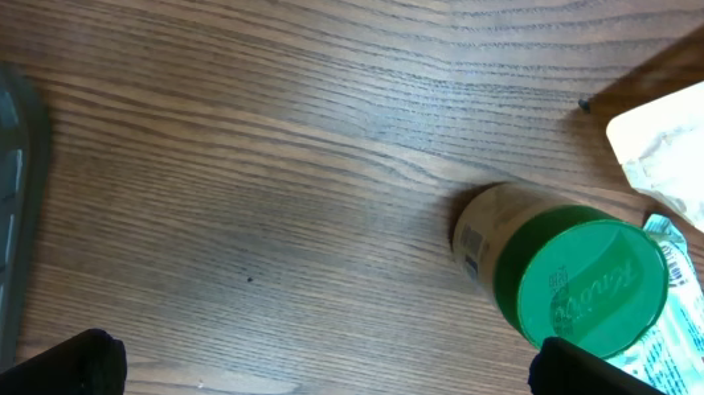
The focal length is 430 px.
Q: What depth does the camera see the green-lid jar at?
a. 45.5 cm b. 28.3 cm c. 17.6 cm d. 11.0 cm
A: c.
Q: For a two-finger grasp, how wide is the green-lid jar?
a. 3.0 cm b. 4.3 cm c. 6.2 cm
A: c.
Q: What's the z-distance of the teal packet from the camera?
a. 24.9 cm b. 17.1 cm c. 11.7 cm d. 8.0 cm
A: a.
